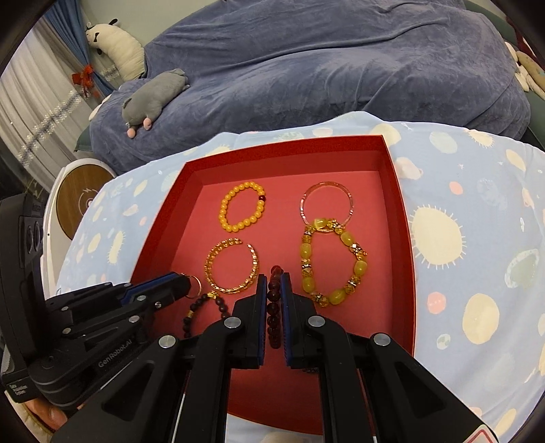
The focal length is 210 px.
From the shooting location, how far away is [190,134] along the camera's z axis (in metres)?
0.748

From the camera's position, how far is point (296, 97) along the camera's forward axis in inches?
23.33

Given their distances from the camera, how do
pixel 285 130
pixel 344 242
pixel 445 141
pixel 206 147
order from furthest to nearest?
1. pixel 206 147
2. pixel 285 130
3. pixel 445 141
4. pixel 344 242

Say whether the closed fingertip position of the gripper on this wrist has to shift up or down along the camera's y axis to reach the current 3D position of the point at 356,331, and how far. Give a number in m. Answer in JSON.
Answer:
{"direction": "down", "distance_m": 0.041}

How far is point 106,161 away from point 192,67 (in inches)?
29.41

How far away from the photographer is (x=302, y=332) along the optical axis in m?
0.075

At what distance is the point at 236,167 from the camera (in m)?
0.249

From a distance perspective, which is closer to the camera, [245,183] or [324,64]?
[245,183]

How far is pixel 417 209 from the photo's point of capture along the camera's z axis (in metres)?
0.170

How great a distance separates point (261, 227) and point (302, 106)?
1.873 feet

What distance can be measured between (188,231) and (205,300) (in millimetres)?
97

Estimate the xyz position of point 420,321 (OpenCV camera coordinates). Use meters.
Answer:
(0.115, 0.072, 0.124)

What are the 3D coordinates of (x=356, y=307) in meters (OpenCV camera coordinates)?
(0.065, 0.062, 0.149)

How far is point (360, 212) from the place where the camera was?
0.627ft

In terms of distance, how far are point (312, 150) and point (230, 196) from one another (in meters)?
0.113

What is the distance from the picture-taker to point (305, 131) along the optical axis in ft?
0.935

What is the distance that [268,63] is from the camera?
2.286ft

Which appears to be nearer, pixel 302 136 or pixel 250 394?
pixel 250 394

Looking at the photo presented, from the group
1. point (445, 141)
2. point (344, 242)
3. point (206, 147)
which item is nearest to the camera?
point (344, 242)

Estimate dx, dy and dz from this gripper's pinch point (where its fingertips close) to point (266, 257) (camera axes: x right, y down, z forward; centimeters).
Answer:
(-0.8, -1.0, 6.9)

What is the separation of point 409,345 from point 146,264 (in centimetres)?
23.9

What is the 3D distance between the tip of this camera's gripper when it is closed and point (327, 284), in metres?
0.058

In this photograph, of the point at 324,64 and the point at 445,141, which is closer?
the point at 445,141

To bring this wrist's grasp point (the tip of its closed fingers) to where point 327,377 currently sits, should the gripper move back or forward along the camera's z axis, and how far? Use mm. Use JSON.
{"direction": "back", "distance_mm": 78}

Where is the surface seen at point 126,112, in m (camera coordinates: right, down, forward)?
(-0.720, -0.568, 0.725)

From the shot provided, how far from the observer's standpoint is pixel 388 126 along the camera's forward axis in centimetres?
22.5

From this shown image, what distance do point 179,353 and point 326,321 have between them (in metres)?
0.059
